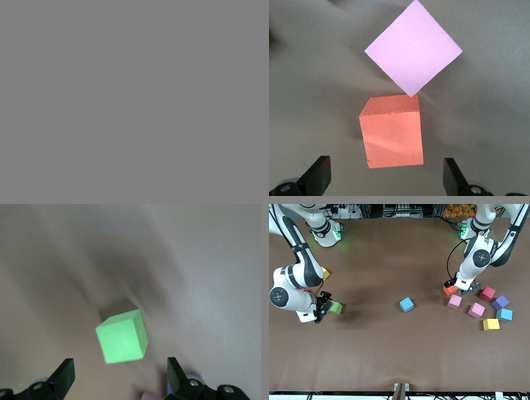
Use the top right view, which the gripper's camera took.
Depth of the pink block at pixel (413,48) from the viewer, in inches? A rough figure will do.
roughly 6 in
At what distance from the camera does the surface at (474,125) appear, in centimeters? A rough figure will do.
roughly 25 cm
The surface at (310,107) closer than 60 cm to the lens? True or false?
true
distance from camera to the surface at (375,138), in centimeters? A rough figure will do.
roughly 20 cm
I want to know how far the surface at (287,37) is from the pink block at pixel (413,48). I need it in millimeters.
roughly 160 mm
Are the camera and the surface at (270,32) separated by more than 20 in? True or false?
false
